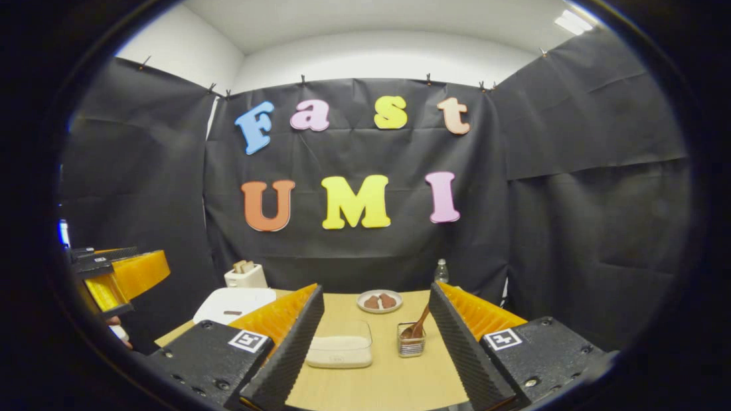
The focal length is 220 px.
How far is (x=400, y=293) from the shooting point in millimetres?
928

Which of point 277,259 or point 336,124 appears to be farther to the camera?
point 336,124

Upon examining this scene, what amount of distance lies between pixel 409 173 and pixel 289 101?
0.901m

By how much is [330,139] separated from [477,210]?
944mm

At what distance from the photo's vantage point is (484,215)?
42.83 inches

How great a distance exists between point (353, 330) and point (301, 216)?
2.272 feet

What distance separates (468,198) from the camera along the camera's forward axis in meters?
1.110

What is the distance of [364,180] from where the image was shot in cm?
112.4

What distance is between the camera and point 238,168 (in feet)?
3.430

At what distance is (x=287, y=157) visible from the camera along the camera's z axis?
110.2 cm

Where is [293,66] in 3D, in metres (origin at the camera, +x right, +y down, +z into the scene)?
(-0.635, -1.355, 1.396)

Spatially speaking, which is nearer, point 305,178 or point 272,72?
point 305,178

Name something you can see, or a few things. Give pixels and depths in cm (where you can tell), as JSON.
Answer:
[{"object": "clear box", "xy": [340, 352]}, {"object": "table", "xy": [385, 386]}, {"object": "holder", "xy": [410, 348], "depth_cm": 47.5}]

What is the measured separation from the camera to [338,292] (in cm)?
103.9

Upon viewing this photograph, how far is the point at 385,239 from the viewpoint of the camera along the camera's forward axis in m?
1.079

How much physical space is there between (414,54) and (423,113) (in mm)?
869

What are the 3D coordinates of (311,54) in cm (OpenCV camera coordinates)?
(-50.1, -153.6, 140.7)

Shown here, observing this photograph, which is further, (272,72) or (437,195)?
(272,72)
